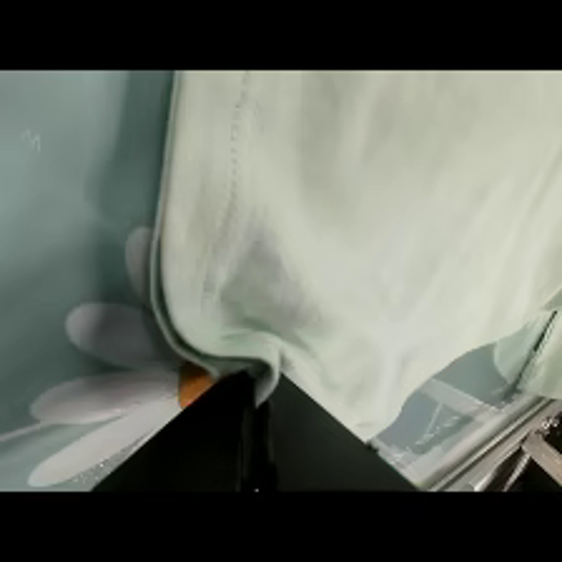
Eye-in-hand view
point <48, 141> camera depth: 9.5cm
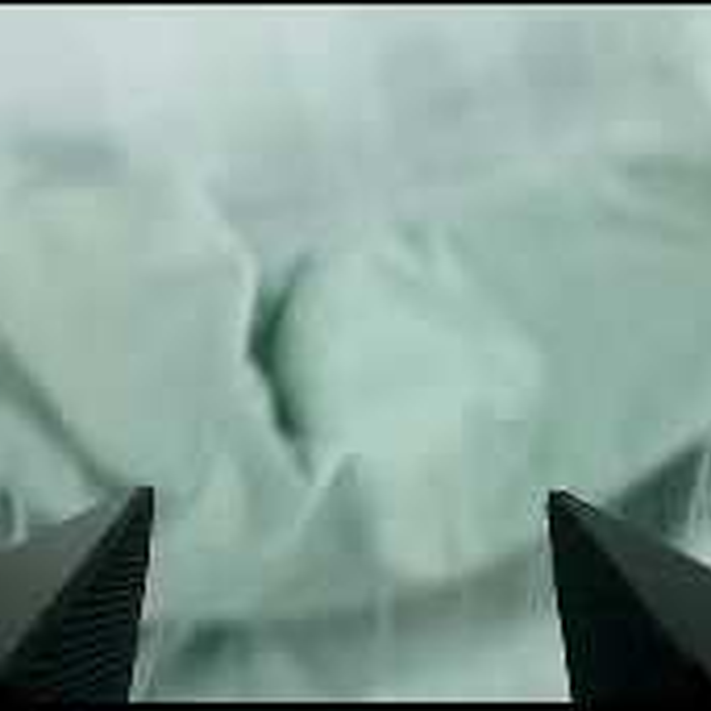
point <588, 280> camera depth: 45.8cm
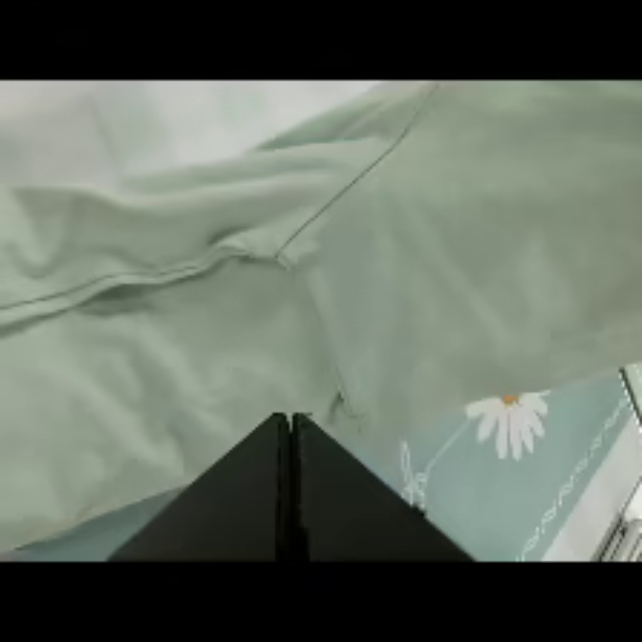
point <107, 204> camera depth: 32.2cm
